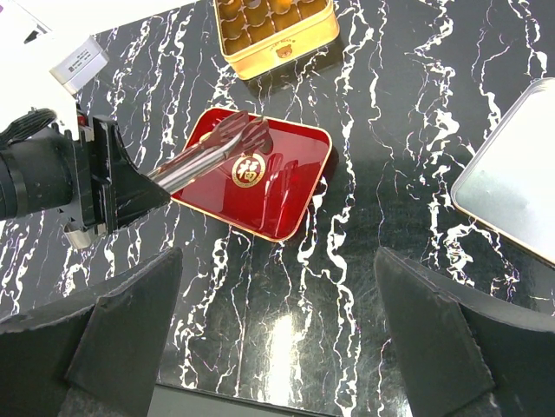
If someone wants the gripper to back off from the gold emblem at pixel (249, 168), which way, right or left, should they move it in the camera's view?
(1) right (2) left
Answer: (1) right
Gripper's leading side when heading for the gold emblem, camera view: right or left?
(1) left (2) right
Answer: (1) left
